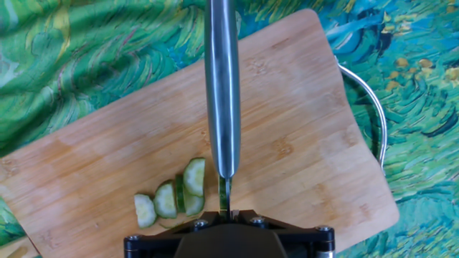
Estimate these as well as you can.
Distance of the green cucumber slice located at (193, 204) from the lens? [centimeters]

30.9 cm

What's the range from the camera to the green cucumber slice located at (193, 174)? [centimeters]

30.3 cm

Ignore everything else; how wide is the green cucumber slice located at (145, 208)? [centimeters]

1.9 cm

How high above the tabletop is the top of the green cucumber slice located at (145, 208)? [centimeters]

1.9 cm

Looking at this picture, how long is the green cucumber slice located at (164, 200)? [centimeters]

3.3 cm

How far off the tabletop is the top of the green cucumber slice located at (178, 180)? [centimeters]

2.4 cm

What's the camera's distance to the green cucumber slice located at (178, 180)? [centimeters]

30.7 cm

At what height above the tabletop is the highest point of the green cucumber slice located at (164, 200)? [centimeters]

2.2 cm

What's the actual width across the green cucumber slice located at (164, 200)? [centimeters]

2.0 cm

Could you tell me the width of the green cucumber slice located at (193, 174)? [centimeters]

1.9 cm

